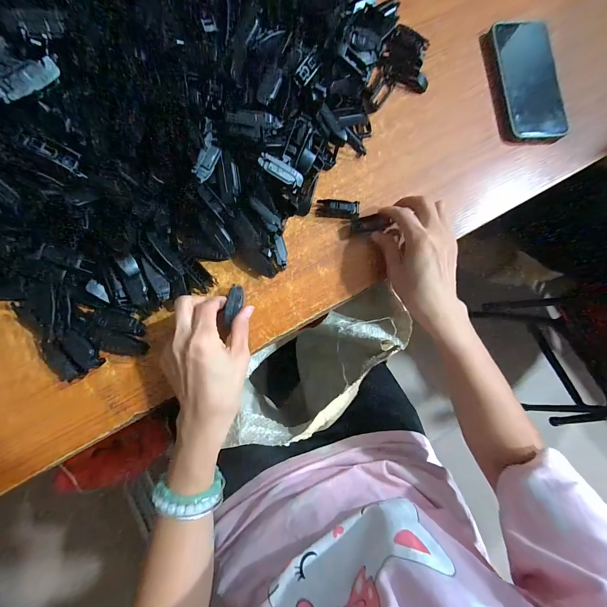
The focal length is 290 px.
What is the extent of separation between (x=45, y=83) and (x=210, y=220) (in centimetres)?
15.8

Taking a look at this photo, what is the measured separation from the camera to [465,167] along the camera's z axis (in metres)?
0.363

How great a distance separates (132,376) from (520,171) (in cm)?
51.1

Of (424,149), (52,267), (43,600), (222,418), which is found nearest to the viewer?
(222,418)

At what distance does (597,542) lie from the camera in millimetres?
210

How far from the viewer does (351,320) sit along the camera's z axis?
1.628ft

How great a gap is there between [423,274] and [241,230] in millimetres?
187

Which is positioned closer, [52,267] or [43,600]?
[52,267]

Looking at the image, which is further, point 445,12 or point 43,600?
point 43,600

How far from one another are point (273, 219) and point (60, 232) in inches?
7.81

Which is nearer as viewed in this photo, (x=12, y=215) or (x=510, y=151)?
(x=12, y=215)

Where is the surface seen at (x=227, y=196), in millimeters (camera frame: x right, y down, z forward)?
(-75, -105, 285)

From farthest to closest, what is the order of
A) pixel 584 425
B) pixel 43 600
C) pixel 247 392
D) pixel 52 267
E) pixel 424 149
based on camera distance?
pixel 584 425
pixel 43 600
pixel 247 392
pixel 424 149
pixel 52 267

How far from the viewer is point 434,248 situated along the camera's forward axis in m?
0.272

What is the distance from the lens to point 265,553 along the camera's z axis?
321mm

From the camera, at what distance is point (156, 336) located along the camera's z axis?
308 mm

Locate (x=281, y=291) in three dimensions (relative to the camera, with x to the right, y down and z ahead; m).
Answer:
(-0.024, -0.013, 0.322)

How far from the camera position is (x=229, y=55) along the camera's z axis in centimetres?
29.4

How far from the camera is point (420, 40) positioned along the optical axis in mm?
369

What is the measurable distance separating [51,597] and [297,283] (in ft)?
3.690

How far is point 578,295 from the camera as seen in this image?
0.679m

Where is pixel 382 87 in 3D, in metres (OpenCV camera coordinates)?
(0.099, -0.272, 0.367)

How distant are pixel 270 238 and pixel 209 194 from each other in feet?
0.241
